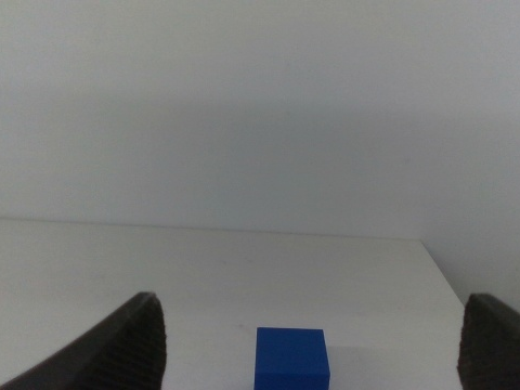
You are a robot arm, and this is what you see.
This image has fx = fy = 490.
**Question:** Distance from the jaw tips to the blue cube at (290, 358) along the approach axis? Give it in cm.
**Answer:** 17.9 cm.

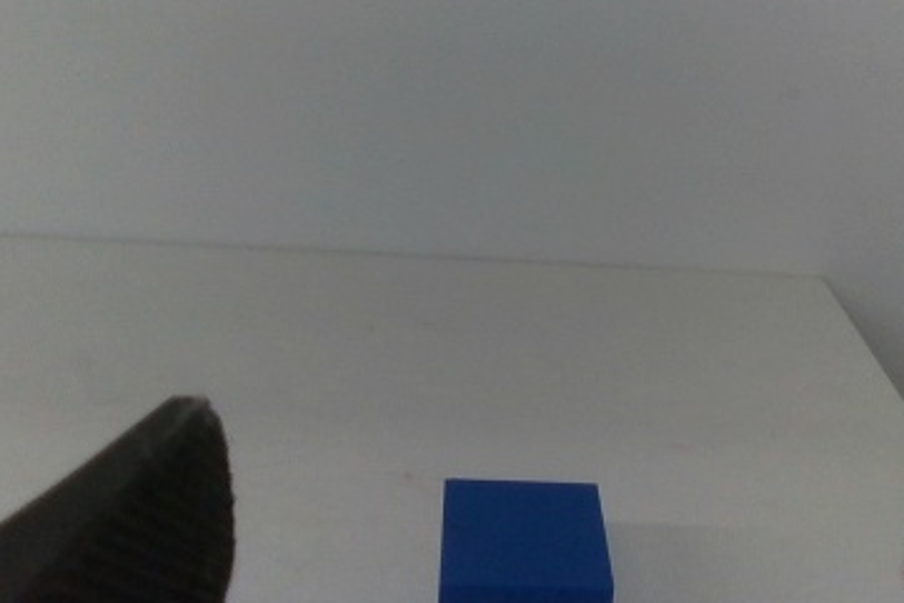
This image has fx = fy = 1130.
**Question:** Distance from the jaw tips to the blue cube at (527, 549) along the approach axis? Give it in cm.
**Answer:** 17.9 cm.

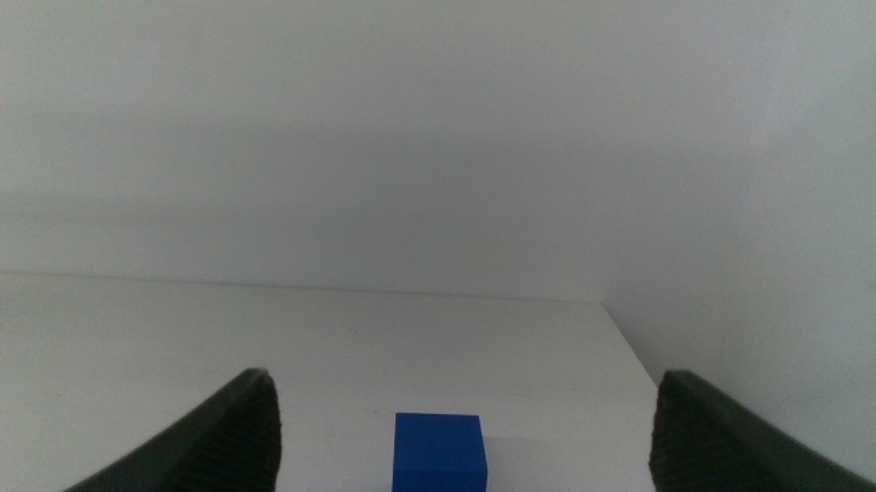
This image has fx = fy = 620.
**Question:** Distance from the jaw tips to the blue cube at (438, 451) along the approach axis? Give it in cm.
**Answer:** 17.8 cm.

